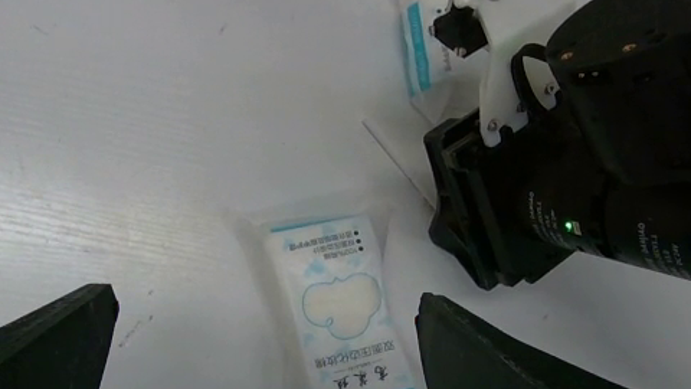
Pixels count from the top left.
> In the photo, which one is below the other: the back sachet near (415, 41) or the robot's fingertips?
In the photo, the robot's fingertips are below the back sachet near (415, 41).
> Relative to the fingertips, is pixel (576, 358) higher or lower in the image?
In the image, pixel (576, 358) appears lower than the fingertips.
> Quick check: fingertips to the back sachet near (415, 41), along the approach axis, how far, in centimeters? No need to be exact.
I'd say 27cm.
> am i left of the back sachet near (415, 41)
yep
